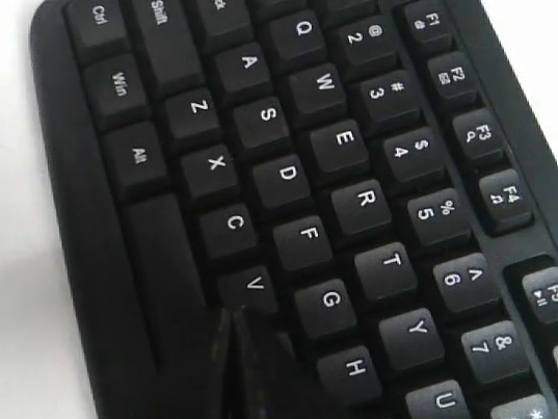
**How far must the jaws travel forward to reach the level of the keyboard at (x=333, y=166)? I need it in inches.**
1.7 inches

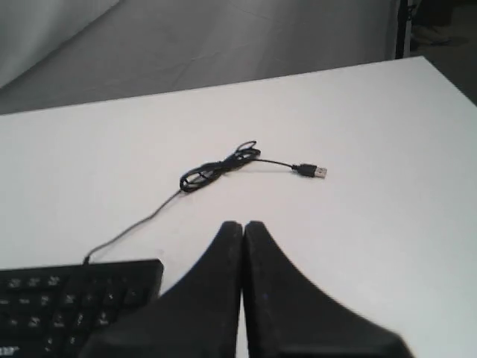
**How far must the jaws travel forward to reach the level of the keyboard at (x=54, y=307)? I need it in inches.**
5.7 inches

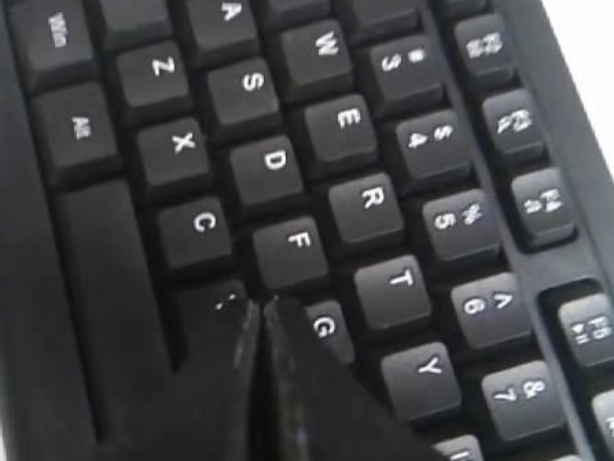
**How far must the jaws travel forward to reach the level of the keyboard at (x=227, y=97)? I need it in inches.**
2.1 inches

